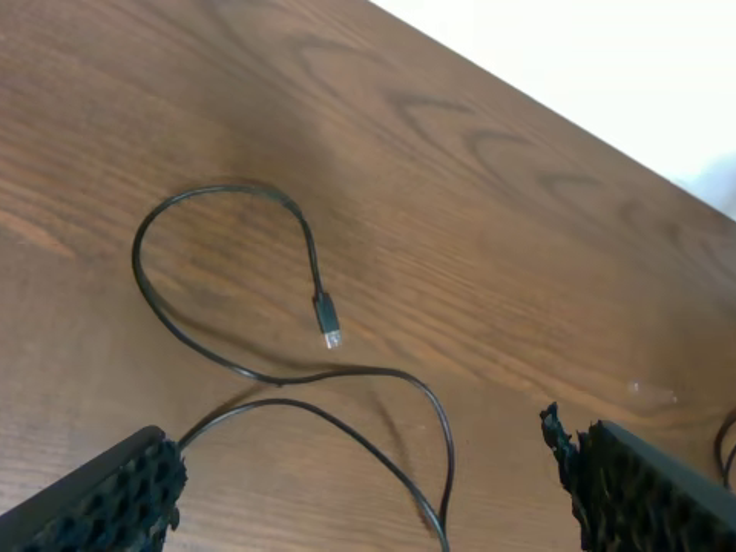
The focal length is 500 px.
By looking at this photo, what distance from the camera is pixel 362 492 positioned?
38.7cm

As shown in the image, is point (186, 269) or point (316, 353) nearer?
point (186, 269)

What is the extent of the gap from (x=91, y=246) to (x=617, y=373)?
1.726 ft

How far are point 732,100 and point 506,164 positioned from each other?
26.2 cm

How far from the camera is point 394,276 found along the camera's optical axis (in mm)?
448

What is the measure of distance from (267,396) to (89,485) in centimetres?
31.1

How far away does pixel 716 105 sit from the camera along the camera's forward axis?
1.807 feet

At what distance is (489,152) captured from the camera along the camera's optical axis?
0.542m

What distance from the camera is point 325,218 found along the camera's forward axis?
1.417ft

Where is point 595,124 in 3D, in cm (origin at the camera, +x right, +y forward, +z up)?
(28.7, 61.7, 19.0)

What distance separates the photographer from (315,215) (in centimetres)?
42.8

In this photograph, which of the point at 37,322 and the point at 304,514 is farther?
the point at 304,514

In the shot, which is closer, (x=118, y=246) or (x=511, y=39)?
(x=118, y=246)

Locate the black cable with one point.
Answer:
(235, 367)

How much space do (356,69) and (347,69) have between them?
0.036ft

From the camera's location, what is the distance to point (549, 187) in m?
0.570

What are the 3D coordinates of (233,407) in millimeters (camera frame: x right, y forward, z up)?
(-97, 361, -95)

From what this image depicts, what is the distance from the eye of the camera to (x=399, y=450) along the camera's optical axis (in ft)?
1.345
